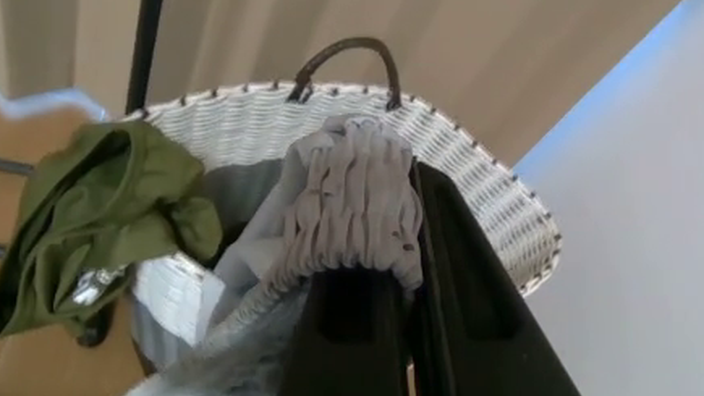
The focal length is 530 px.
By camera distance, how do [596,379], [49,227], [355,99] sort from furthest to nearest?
[596,379] → [355,99] → [49,227]

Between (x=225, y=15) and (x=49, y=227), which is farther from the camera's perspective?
(x=225, y=15)

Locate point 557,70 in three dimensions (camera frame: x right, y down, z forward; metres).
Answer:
(0.364, -0.226, 0.928)

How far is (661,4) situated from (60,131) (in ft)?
3.36

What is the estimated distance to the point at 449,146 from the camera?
0.71 metres

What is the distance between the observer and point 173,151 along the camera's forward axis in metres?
0.44

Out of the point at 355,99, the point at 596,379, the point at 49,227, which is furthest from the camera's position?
the point at 596,379

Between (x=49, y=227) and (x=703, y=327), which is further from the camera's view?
(x=703, y=327)

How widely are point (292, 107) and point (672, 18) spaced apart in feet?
2.02

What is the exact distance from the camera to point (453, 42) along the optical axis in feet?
3.02

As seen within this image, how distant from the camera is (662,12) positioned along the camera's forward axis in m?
0.83

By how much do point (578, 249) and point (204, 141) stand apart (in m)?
0.65

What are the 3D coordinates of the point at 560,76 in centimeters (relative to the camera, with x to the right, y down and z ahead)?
(37.2, -21.6, 93.3)

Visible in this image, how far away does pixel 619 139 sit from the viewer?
0.86 meters

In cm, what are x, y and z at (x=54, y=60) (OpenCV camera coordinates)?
(-51.8, -24.0, 92.1)

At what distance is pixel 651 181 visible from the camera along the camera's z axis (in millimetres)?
796

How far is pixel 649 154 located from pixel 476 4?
1.188 ft

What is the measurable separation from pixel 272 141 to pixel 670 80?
1.992ft

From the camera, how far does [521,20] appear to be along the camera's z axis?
2.864 feet

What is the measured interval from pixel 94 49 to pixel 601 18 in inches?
33.24

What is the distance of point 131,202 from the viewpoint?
1.334 ft

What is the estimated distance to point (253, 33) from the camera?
910 mm

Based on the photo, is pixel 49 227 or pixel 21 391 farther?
pixel 21 391
